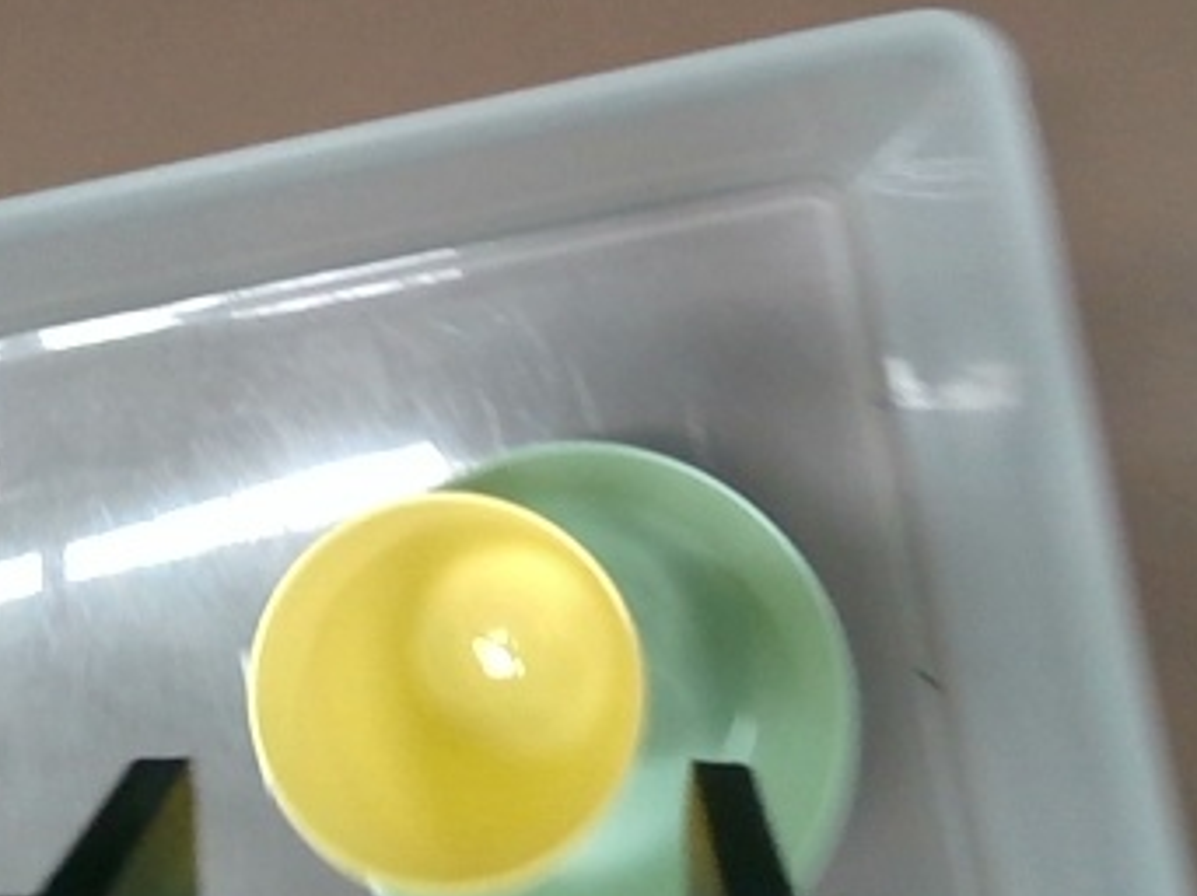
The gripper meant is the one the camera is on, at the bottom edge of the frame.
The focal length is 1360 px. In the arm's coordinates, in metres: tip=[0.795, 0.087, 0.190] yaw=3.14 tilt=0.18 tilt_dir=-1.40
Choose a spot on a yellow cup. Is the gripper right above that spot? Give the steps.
Yellow cup: at (446, 687)
Going straight down, the gripper lands at: (500, 701)
Gap right in the picture ≈ -0.013 m
Gap up in the picture ≈ 0.003 m
Picture right, in the arm's axes = (cos(yaw), sin(yaw)) = (cos(3.14), sin(3.14)) = (-1.000, 0.002)
Picture up, in the arm's axes = (-sin(yaw), cos(yaw)) = (-0.002, -1.000)
Move = gap right · picture right + gap up · picture up = -0.013 · (-1.000, 0.002) + 0.003 · (-0.002, -1.000) = (0.013, -0.003) m
Goal = tip + move = (0.795, 0.087) + (0.013, -0.003) = (0.808, 0.084) m
Length of the move = √(0.013² + (-0.003)²) = 0.013 m
Lined up (within 0.02 m)? 0.013 < 0.02, so yes
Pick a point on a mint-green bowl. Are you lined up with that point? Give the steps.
Mint-green bowl: at (740, 726)
Going straight down, the gripper lands at: (500, 701)
Gap right in the picture ≈ 0.058 m
Gap up in the picture ≈ -0.011 m
Picture right, in the arm's axes = (cos(yaw), sin(yaw)) = (cos(3.14), sin(3.14)) = (-1.000, 0.002)
Picture up, in the arm's axes = (-sin(yaw), cos(yaw)) = (-0.002, -1.000)
Move = gap right · picture right + gap up · picture up = 0.058 · (-1.000, 0.002) + (-0.011) · (-0.002, -1.000) = (-0.058, 0.011) m
Goal = tip + move = (0.795, 0.087) + (-0.058, 0.011) = (0.737, 0.098) m
Length of the move = √((-0.058)² + 0.011²) = 0.059 m
Lined up (within 0.02 m)? 0.059 ≥ 0.02, so no
